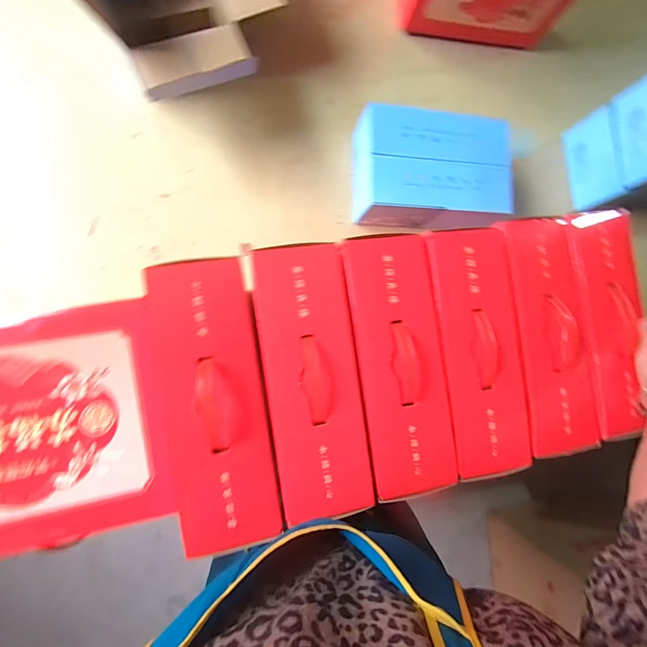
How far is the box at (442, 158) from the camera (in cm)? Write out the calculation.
Endpoints: (351, 166), (511, 166)
Actual size: about 32.5 cm
Apparent size = 511 - 351 = 160 px
Focal length: about 340 px
Distance = focal length * actual size / apparent size = 340 * 32.5 / 160 = 69.1 cm
